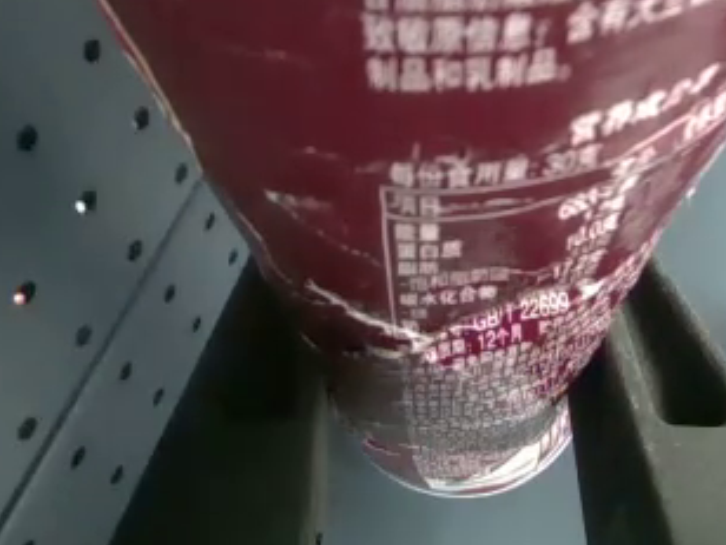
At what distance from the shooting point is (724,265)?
9.62 inches

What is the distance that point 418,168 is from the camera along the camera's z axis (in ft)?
0.158

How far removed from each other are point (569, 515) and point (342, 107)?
0.642 ft

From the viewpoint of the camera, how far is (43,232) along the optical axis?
0.525 ft

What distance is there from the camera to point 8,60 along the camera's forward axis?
0.140m

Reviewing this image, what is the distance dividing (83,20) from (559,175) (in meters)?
0.135

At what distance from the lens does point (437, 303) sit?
0.207 feet

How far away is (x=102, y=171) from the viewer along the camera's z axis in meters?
0.173

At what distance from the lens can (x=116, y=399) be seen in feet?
0.655

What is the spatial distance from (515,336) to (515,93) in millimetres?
32

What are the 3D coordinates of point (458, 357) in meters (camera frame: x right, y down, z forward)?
(0.009, 0.008, 0.072)

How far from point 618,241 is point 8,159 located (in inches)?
4.88

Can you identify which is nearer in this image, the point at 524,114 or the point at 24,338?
the point at 524,114

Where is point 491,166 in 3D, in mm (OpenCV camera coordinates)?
(8, -7, 48)

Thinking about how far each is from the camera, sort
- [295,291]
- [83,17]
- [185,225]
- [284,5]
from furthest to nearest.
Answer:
1. [185,225]
2. [83,17]
3. [295,291]
4. [284,5]

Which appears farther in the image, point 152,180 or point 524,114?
point 152,180

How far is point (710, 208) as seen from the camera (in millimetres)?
255
